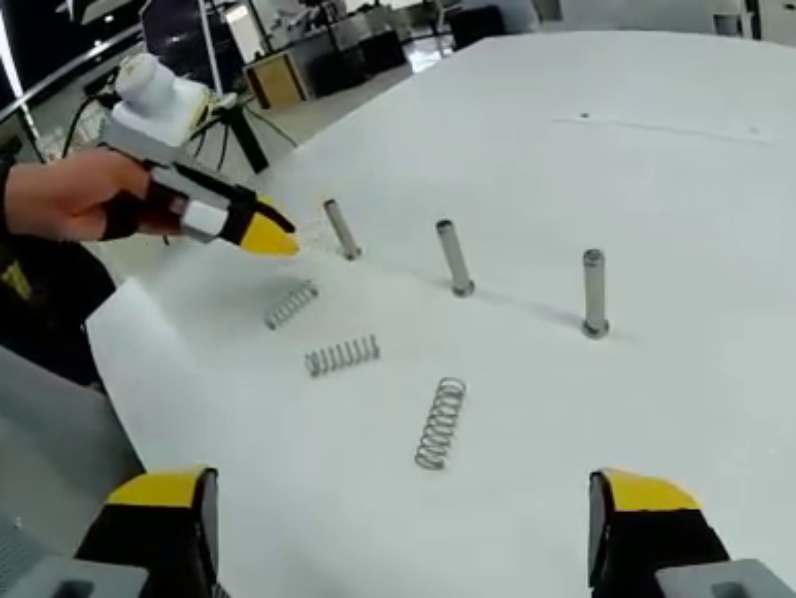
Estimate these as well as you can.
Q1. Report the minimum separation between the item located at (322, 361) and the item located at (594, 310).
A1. 0.14 metres

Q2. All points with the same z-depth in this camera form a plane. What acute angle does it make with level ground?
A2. 52°

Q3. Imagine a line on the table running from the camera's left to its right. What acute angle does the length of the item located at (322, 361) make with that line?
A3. 9°

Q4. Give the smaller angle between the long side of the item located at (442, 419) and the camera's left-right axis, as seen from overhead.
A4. 71°

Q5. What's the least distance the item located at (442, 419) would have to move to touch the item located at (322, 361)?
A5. 0.06 metres

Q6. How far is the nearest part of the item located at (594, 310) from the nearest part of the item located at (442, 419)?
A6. 0.08 metres

